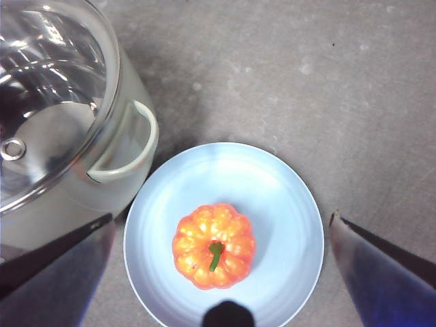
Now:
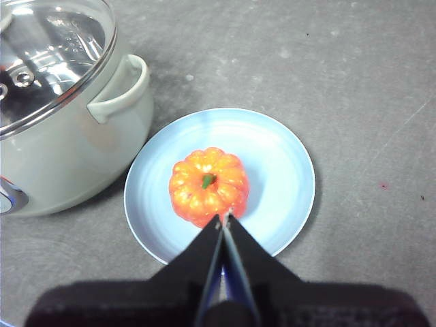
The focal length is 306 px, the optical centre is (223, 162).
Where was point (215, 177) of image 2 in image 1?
[223, 247]
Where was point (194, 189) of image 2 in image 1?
[200, 259]
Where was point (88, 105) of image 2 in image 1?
[89, 172]
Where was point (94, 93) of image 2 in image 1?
[94, 158]
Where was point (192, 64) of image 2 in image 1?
[201, 68]
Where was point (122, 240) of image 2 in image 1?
[121, 283]
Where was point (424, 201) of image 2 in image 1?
hidden
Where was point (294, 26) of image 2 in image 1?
[320, 30]
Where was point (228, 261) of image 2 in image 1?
on the gripper
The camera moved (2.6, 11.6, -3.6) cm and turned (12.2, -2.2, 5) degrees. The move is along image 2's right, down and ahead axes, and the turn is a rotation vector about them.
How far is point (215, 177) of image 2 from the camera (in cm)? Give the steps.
In image 1: (223, 247)
Lens distortion: small
With the camera's turn undone = (223, 247) rotated by (-12.2, 2.2, -5) degrees = (246, 322)
Shift in y = 322 − 177 = 145 px
Pixels from centre = 322 − 162 = 160 px
Depth = (focal length × move down − pixels from centre × move ahead) / shift = (306 × 11.6 − 160 × (-3.6)) / 145 = (3549.6 − (-576)) / 145 = 4125.6 / 145 = 28.5 cm
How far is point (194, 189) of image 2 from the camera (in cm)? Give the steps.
In image 1: (200, 259)
Lens distortion: small
With the camera's turn undone = (200, 259) rotated by (-12.2, 2.2, -5) degrees = (223, 338)
Shift in y = 338 − 189 = 149 px
Pixels from centre = 338 − 162 = 176 px
Depth = (focal length × move down − pixels from centre × move ahead) / shift = (306 × 11.6 − 176 × (-3.6)) / 149 = (3549.6 − (-633.6)) / 149 = 4183.2 / 149 = 28.1 cm
